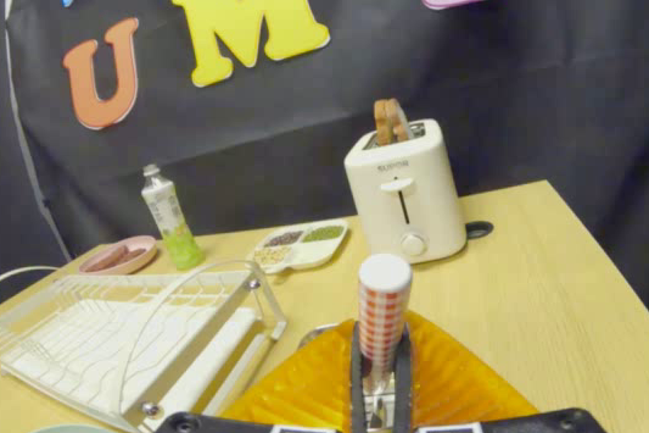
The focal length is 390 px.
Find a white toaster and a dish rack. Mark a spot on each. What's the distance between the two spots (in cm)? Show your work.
White toaster: pixel (401, 172), depth ≈ 43.8 cm
Dish rack: pixel (119, 343), depth ≈ 35.5 cm
Difference in the image plane ≈ 42.6 cm
Depth difference = 43.8 − 35.5 = 8.3 cm
Distance = √(difference in the image plane² + depth difference²) = √(42.6² + 8.3²) = 43.4 cm
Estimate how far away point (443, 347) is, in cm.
10.9
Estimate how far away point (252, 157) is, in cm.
79.3
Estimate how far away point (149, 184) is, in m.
0.59
